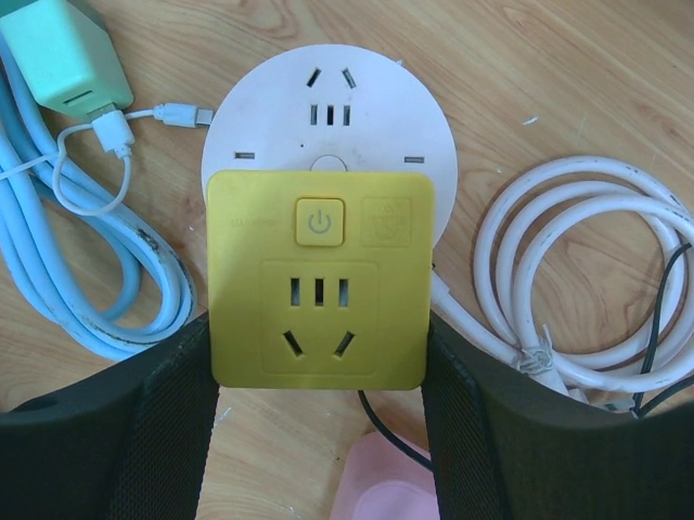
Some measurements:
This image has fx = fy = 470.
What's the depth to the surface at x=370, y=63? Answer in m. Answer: 0.179 m
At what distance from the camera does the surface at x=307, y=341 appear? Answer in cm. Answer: 12.5 cm
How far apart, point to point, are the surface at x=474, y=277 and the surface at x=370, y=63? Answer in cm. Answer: 10.1 cm
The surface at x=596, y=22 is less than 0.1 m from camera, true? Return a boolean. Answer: false
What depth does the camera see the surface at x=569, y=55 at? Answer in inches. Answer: 8.2 in
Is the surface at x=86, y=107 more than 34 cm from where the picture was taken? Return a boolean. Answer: false
